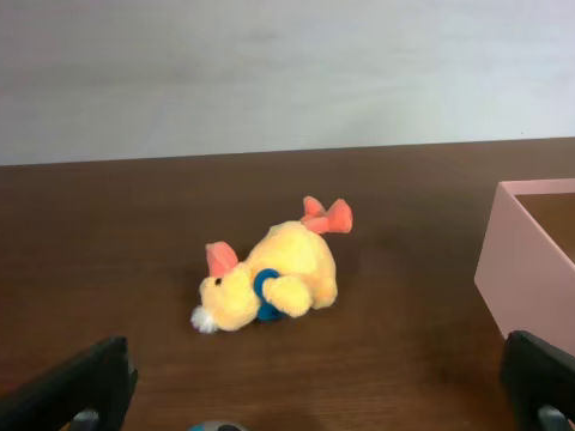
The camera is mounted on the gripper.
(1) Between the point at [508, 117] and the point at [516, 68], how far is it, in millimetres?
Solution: About 76 mm apart.
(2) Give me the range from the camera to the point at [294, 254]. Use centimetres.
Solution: Somewhere near 30.9 cm.
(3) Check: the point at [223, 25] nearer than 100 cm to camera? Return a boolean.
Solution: True
